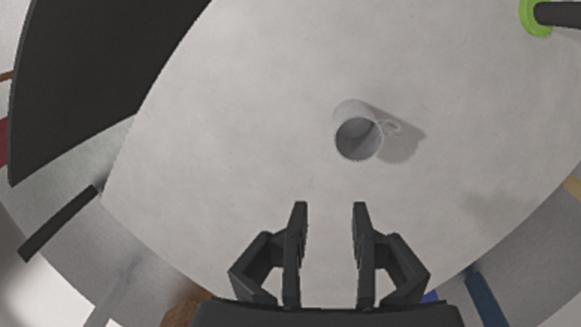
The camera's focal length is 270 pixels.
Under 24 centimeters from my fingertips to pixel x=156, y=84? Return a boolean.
False
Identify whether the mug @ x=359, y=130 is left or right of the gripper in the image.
Right.
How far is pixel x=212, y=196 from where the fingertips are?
Approximately 39.8 centimeters.
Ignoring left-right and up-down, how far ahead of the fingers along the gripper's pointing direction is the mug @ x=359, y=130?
Approximately 26.6 centimeters.
